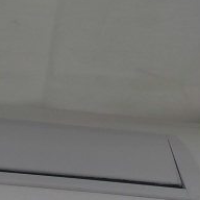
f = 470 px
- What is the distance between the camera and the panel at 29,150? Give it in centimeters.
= 49.7
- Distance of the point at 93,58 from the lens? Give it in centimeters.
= 56.2
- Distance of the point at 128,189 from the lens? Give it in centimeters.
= 46.1
